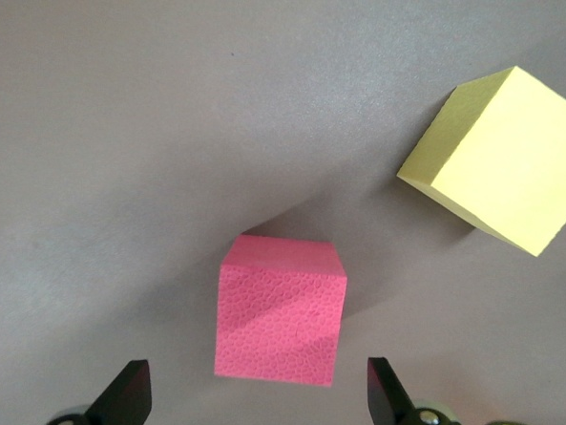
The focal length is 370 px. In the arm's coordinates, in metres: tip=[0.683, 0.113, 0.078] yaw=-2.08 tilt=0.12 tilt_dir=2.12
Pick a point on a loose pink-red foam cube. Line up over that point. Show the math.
Loose pink-red foam cube: at (279, 310)
Where the gripper would land: (263, 345)
Offset right in the image ≈ 0.008 m
Offset up in the image ≈ 0.018 m
Image right, in the arm's axes = (cos(yaw), sin(yaw)) = (cos(-2.08), sin(-2.08)) = (-0.487, -0.873)
Image up, in the arm's axes = (-sin(yaw), cos(yaw)) = (0.873, -0.487)
Move = offset right · image right + offset up · image up = 0.008 · (-0.487, -0.873) + 0.018 · (0.873, -0.487) = (0.012, -0.016) m
New position = tip + move = (0.683, 0.113) + (0.012, -0.016) = (0.695, 0.097) m
Distance to move = √(0.012² + (-0.016)²) = 0.02000 m
Lined up to begin with (within 0.02 m)? 0.02000 ≥ 0.02, so no
